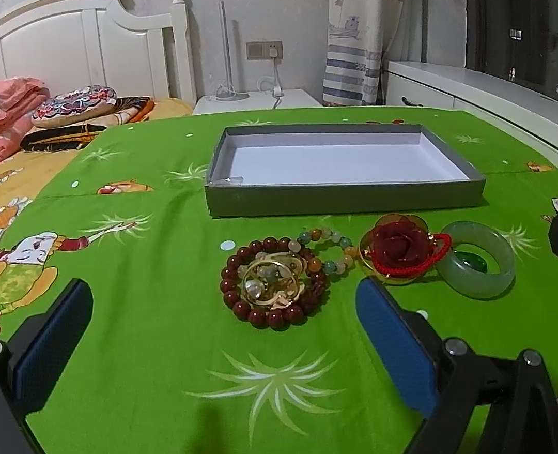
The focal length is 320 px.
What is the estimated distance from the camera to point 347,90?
3.797 feet

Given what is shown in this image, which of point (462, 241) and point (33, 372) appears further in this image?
point (462, 241)

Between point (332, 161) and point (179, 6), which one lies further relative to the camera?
point (179, 6)

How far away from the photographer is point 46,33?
40.82 inches

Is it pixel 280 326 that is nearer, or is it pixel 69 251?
pixel 280 326

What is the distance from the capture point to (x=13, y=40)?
99.5 centimetres

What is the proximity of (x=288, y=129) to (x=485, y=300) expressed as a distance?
12.60 inches

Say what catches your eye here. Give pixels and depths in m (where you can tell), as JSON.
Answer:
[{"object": "red rose ornament", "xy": [399, 247], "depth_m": 0.220}, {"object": "jade bangle", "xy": [479, 260]}, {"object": "dark red bead bracelet", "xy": [274, 286]}, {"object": "pastel bead bracelet", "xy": [329, 245]}, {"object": "grey shallow box", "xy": [345, 197], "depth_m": 0.284}, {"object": "green cloth", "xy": [133, 317], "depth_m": 0.195}]

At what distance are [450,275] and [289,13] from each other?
1451 mm

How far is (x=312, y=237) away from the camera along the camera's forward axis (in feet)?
0.817

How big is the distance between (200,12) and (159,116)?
0.551 meters

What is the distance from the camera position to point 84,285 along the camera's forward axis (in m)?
0.098

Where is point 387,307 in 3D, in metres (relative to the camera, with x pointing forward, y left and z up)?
(0.099, -0.036, -0.027)

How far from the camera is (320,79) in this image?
1459 mm

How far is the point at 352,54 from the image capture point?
1096 mm

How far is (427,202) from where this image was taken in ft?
0.960

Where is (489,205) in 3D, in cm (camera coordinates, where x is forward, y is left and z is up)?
(30.3, -24.0, 1.6)
